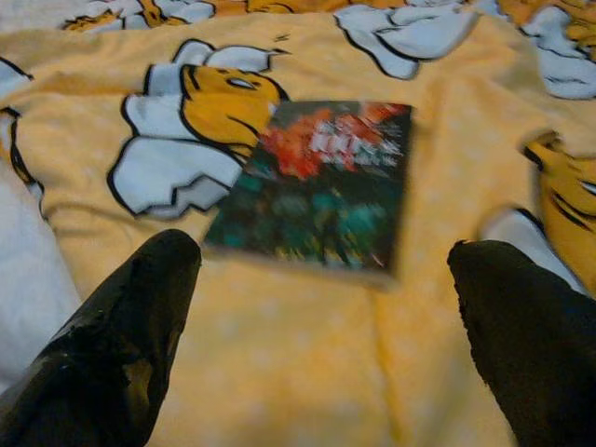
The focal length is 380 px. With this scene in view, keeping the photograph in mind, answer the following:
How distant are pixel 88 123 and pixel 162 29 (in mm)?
253

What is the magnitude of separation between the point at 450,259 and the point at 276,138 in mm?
262

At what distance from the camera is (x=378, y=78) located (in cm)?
40.3

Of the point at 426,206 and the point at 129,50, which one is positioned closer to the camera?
the point at 426,206

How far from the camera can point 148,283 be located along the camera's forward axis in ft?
0.245

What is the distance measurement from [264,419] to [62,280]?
0.200 metres

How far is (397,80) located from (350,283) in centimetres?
25.8

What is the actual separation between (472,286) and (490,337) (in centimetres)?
1.3

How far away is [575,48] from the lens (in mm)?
471

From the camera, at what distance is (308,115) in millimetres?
361

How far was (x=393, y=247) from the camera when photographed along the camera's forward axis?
0.251m

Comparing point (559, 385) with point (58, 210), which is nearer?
point (559, 385)

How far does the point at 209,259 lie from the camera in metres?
0.259

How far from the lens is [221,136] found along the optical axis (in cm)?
34.8

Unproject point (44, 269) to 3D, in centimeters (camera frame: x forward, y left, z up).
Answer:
(29.7, 20.1, -3.8)

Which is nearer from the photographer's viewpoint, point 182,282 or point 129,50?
point 182,282

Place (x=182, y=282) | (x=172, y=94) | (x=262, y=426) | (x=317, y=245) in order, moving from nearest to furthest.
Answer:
1. (x=182, y=282)
2. (x=262, y=426)
3. (x=317, y=245)
4. (x=172, y=94)

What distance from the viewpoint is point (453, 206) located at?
0.260 m

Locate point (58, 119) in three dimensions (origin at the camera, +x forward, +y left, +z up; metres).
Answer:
(0.331, 0.212, 0.090)

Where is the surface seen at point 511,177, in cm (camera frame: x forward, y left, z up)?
(26.0, -14.8, 3.0)

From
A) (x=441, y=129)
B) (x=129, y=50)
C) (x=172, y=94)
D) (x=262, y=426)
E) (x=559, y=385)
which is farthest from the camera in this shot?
(x=129, y=50)

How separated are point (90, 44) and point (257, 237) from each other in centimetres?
41.1

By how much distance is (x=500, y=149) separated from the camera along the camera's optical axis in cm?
28.0
